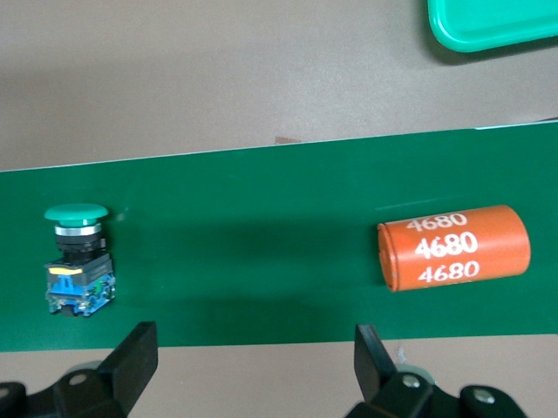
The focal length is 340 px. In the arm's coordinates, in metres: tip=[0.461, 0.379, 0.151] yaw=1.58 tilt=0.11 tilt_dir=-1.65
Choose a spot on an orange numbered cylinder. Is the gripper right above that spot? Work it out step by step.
Orange numbered cylinder: pixel (475, 244)
Going straight down, the gripper lands at: (278, 278)
Error right in the picture ≈ 0.124 m
Error up in the picture ≈ 0.033 m
Picture right, in the arm's axes = (cos(yaw), sin(yaw)) = (cos(1.58), sin(1.58)) = (-0.009, 1.000)
Picture up, in the arm's axes = (-sin(yaw), cos(yaw)) = (-1.000, -0.009)
Move = error right · picture right + error up · picture up = 0.124 · (-0.009, 1.000) + 0.033 · (-1.000, -0.009) = (-0.034, 0.124) m
Target = tip + move = (0.461, 0.379) + (-0.034, 0.124) = (0.427, 0.503) m
Length of the move = √((-0.034)² + 0.124²) = 0.129 m
Lined up (within 0.02 m)? 0.129 ≥ 0.02, so no
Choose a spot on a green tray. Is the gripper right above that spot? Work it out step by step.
Green tray: pixel (466, 25)
Going straight down, the gripper lands at: (278, 278)
Error right in the picture ≈ 0.153 m
Error up in the picture ≈ 0.198 m
Picture right, in the arm's axes = (cos(yaw), sin(yaw)) = (cos(1.58), sin(1.58)) = (-0.009, 1.000)
Picture up, in the arm's axes = (-sin(yaw), cos(yaw)) = (-1.000, -0.009)
Move = error right · picture right + error up · picture up = 0.153 · (-0.009, 1.000) + 0.198 · (-1.000, -0.009) = (-0.199, 0.151) m
Target = tip + move = (0.461, 0.379) + (-0.199, 0.151) = (0.262, 0.530) m
Length of the move = √((-0.199)² + 0.151²) = 0.250 m
Lined up (within 0.02 m)? 0.250 ≥ 0.02, so no
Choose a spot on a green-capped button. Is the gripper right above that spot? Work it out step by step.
Green-capped button: pixel (76, 215)
Going straight down, the gripper lands at: (278, 278)
Error right in the picture ≈ -0.139 m
Error up in the picture ≈ 0.050 m
Picture right, in the arm's axes = (cos(yaw), sin(yaw)) = (cos(1.58), sin(1.58)) = (-0.009, 1.000)
Picture up, in the arm's axes = (-sin(yaw), cos(yaw)) = (-1.000, -0.009)
Move = error right · picture right + error up · picture up = -0.139 · (-0.009, 1.000) + 0.050 · (-1.000, -0.009) = (-0.049, -0.139) m
Target = tip + move = (0.461, 0.379) + (-0.049, -0.139) = (0.412, 0.240) m
Length of the move = √((-0.049)² + (-0.139)²) = 0.147 m
Lined up (within 0.02 m)? 0.147 ≥ 0.02, so no
